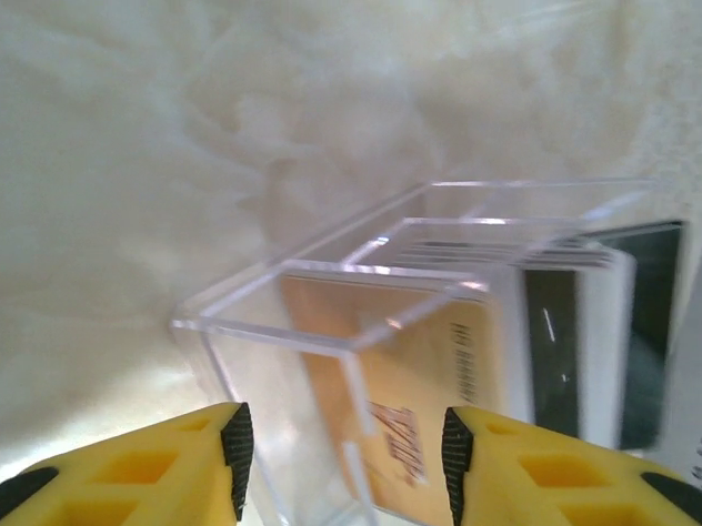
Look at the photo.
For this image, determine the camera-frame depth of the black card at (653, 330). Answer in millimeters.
The depth is 126 millimeters.

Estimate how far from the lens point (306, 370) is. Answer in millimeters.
135 millimeters or so.

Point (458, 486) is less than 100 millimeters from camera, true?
yep

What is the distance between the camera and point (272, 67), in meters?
I'd estimate 0.108 meters.

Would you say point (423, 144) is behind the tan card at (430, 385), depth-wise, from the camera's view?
yep

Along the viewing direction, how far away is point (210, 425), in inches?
It's roughly 3.1 inches from the lens.

